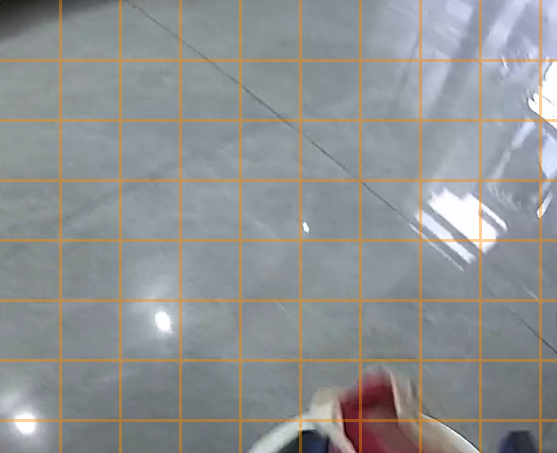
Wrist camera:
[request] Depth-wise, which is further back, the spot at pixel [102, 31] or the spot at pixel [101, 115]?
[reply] The spot at pixel [102, 31].
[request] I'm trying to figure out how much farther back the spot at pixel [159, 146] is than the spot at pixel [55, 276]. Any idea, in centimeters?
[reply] About 22.8 cm.
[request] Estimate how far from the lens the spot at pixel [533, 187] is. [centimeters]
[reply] About 107.0 cm.
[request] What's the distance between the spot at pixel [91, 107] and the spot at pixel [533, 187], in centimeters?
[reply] About 102.3 cm.
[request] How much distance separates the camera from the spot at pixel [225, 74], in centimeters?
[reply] About 116.7 cm.
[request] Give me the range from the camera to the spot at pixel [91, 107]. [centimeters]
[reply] About 102.2 cm.
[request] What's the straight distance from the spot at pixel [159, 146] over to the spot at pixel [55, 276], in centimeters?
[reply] About 34.1 cm.
